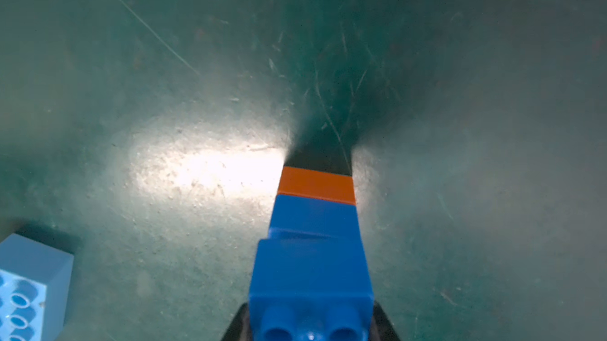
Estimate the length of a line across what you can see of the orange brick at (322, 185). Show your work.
Real size ≈ 3.0 cm
Opposite edges: (280, 179), (354, 190)
Size in pixels = √((354 − 280)² + (190 − 179)²) = 75 px
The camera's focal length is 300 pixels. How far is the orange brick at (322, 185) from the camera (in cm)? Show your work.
Depth = focal length × real size ÷ size in pixels = 300 × 3.0 ÷ 75 = 12.0 cm
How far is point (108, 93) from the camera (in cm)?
13.1
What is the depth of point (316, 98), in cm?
12.5
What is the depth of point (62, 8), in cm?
11.8
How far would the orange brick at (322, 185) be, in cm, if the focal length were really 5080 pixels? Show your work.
Depth = focal length × real size ÷ size in pixels = 5080 × 3.0 ÷ 75 = 203.2 cm
